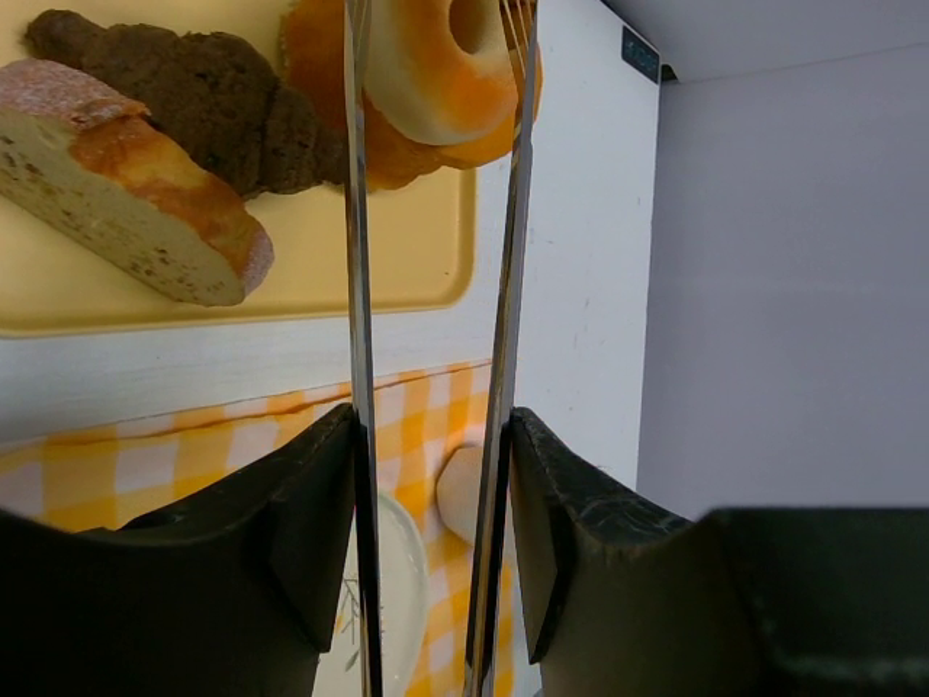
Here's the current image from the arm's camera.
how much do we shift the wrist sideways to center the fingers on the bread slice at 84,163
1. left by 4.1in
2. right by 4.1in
1. left by 4.1in
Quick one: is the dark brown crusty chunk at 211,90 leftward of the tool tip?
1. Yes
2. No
1. Yes
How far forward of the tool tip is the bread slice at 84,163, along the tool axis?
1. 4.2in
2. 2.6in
2. 2.6in
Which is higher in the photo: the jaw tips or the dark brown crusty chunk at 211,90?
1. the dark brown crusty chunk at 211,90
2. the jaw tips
1. the dark brown crusty chunk at 211,90
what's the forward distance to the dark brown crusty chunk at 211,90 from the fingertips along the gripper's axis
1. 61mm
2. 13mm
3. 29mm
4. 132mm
4. 132mm
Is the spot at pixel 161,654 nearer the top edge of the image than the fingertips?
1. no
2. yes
1. no
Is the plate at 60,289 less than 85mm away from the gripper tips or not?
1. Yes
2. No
2. No
